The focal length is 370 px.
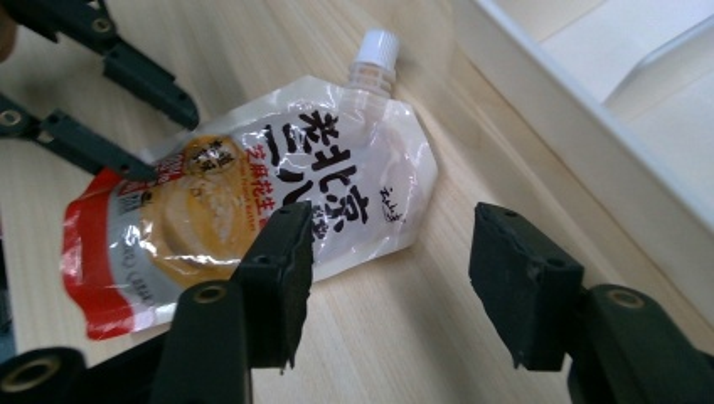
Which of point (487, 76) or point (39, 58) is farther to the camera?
point (39, 58)

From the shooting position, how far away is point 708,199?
5.20 inches

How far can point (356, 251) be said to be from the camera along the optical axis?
0.15 m

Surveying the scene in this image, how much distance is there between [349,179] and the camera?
0.521ft

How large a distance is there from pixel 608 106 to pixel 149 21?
264 mm

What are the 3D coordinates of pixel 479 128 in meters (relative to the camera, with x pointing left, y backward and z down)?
(-0.054, -0.161, -0.032)

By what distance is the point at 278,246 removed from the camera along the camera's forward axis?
7.7 centimetres

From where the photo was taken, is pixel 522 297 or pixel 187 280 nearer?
pixel 522 297

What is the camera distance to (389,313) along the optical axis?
14.6 centimetres

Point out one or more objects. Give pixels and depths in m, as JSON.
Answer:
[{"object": "pouch", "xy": [253, 202], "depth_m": 0.156}]

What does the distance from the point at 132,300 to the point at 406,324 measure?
0.11 meters

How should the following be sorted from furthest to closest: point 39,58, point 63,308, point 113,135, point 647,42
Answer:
point 39,58 > point 113,135 > point 63,308 > point 647,42

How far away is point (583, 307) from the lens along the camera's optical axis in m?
0.07

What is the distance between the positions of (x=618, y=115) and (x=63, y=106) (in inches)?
11.86

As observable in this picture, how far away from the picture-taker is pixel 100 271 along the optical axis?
150 mm

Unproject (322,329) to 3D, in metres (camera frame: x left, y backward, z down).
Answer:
(0.014, -0.150, 0.052)

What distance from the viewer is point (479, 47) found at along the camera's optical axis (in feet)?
0.47

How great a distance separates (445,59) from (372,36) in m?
0.04
